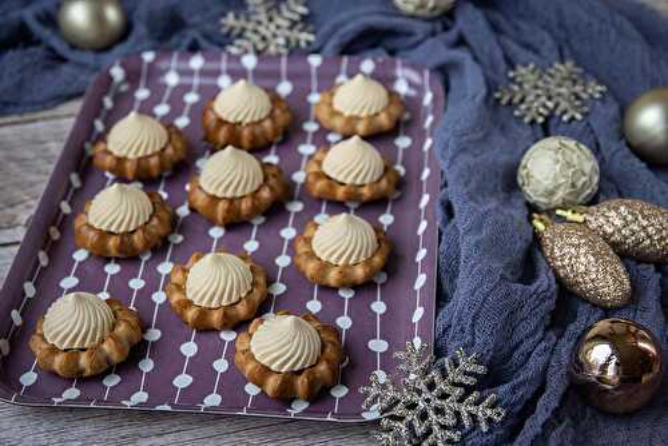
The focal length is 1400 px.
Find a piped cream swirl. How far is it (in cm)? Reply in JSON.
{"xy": [78, 321], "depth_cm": 87.2}
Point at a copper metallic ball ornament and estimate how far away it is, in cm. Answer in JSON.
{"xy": [616, 366], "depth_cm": 81.4}
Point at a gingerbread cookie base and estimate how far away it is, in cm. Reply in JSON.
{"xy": [92, 353], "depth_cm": 86.8}
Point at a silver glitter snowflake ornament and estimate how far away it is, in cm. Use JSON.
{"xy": [549, 92], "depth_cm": 104.5}
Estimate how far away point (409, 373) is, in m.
0.854
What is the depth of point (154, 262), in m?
0.955
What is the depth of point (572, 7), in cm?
107.3
